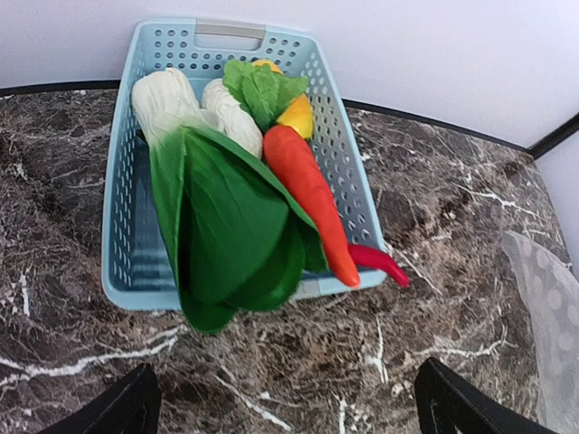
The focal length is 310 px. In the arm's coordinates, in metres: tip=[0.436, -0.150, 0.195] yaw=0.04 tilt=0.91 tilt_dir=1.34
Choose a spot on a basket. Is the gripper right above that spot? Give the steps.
Basket: pixel (122, 226)
Going straight down, the gripper lands at: (221, 365)
Error right in the image ≈ -0.089 m
Error up in the image ≈ 0.099 m
Image right, in the arm's axes = (cos(yaw), sin(yaw)) = (cos(0.04), sin(0.04)) = (0.999, 0.040)
Image up, in the arm's axes = (-sin(yaw), cos(yaw)) = (-0.040, 0.999)
Move = error right × image right + error up × image up = -0.089 × (0.999, 0.040) + 0.099 × (-0.040, 0.999) = (-0.093, 0.095) m
New position = tip + move = (0.436, -0.150) + (-0.093, 0.095) = (0.343, -0.055) m
Length of the move = √((-0.093)² + 0.095²) = 0.133 m
Lined up (within 0.02 m)? 0.133 ≥ 0.02, so no
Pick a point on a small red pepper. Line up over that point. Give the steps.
Small red pepper: pixel (380, 262)
Going straight down, the gripper lands at: (221, 365)
Error right in the image ≈ 0.104 m
Error up in the image ≈ 0.075 m
Image right, in the arm's axes = (cos(yaw), sin(yaw)) = (cos(0.04), sin(0.04)) = (0.999, 0.040)
Image up, in the arm's axes = (-sin(yaw), cos(yaw)) = (-0.040, 0.999)
Move = error right × image right + error up × image up = 0.104 × (0.999, 0.040) + 0.075 × (-0.040, 0.999) = (0.101, 0.079) m
New position = tip + move = (0.436, -0.150) + (0.101, 0.079) = (0.537, -0.071) m
Length of the move = √(0.101² + 0.079²) = 0.128 m
Lined up before moving (within 0.02 m)? 0.128 ≥ 0.02, so no
